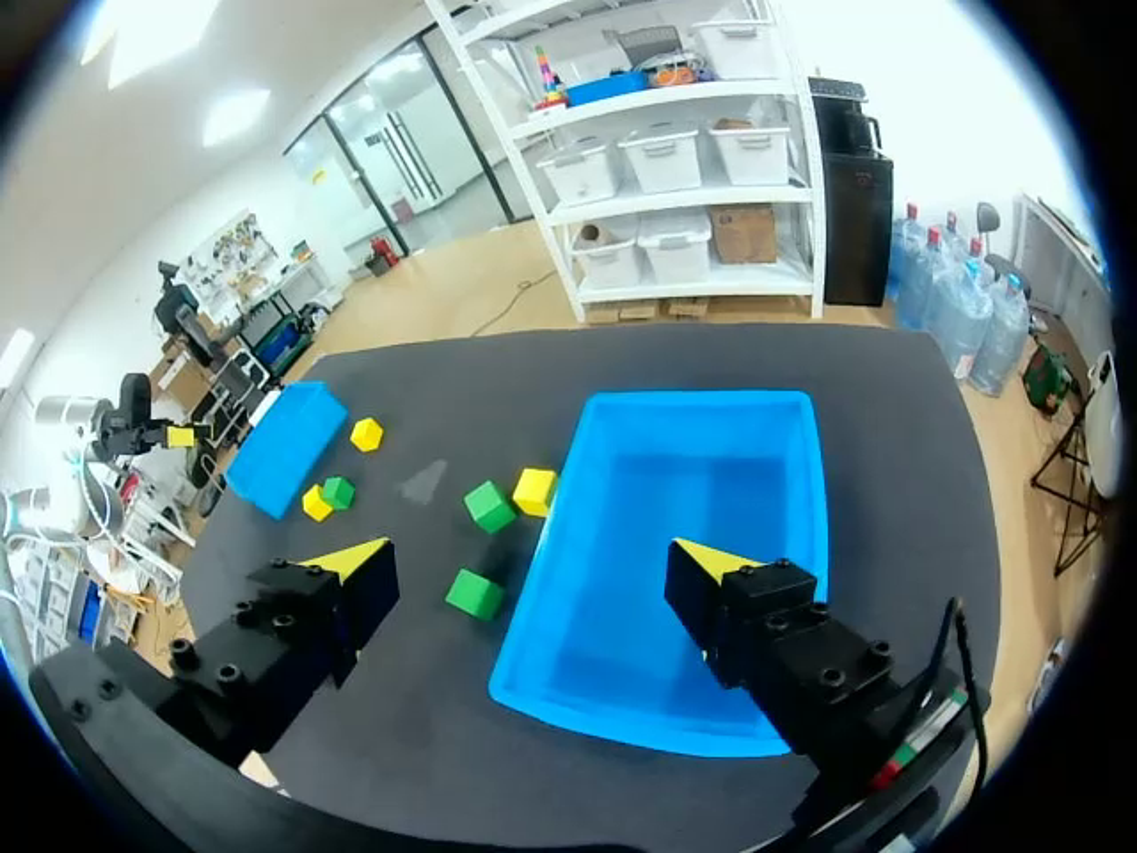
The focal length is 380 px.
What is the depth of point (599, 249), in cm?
140.8
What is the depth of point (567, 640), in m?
0.23
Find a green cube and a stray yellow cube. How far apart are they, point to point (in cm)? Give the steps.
Green cube: pixel (491, 510), depth ≈ 31.1 cm
Stray yellow cube: pixel (365, 434), depth ≈ 46.3 cm
Offset in the image plane ≈ 20.4 cm
Depth offset = 46.3 - 31.1 = 15.2 cm
Straight-line distance = sqrt(offset in the image plane^2 + depth offset^2) = sqrt(20.4^2 + 15.2^2) = 25.4 cm
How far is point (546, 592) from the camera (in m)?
0.22
